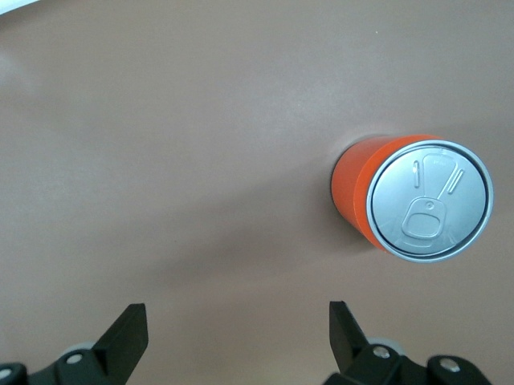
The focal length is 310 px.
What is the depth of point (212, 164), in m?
0.594
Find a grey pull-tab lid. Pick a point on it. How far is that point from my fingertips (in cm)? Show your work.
Where the fingertips would meet: at (238, 306), depth ≈ 16.4 cm
Grey pull-tab lid: at (430, 192), depth ≈ 41.3 cm
Ahead = object depth - fingertip depth = 41.3 - 16.4 = 24.9 cm
Right of the fingertips ≈ 24.1 cm
Down from the fingertips ≈ -6.2 cm
Distance = sqrt(ahead^2 + right^2 + down^2) = sqrt(24.9^2 + 24.1^2 + (-6.2)^2) = 35.2 cm
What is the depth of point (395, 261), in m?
0.612
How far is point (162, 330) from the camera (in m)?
0.656
